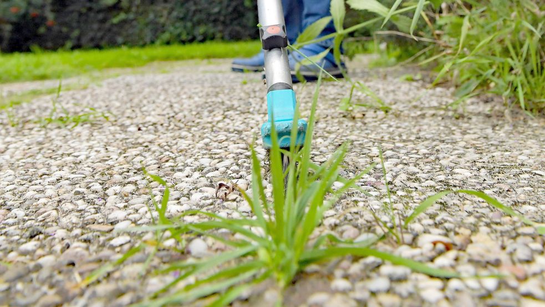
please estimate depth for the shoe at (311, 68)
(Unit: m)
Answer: 2.110 metres
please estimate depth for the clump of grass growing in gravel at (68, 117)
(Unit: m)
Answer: 1.759 metres
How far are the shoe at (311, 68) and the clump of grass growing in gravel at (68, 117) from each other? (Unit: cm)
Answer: 71.8 centimetres
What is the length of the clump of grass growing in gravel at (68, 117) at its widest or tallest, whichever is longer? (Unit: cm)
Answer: 17.4 centimetres
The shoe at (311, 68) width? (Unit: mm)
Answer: 108 millimetres
